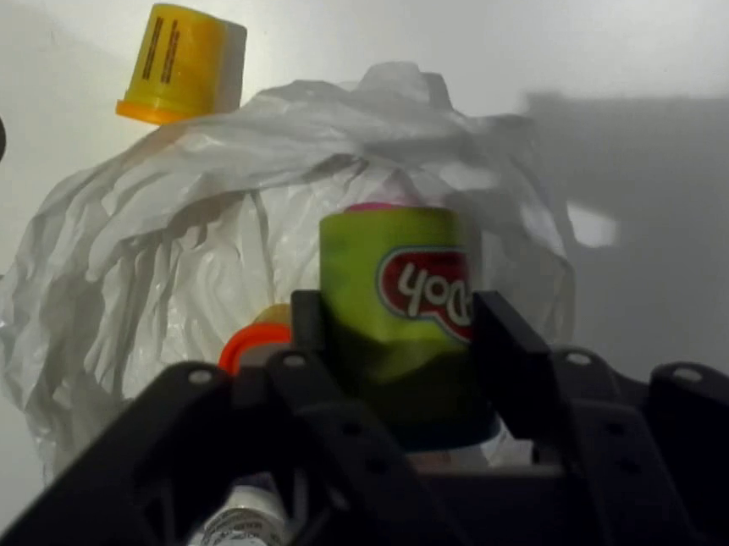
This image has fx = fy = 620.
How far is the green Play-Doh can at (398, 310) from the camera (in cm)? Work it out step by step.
Physical size ~ 6.0 cm
Edges: (380, 205), (422, 449)
Apparent size = sqrt((422 - 380)**2 + (449 - 205)**2) = 248 px
Depth = focal length * physical size / apparent size = 620 * 6.0 / 248 = 15.0 cm
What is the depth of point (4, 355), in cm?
30.6
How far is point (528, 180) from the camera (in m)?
0.251
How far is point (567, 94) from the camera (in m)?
0.305
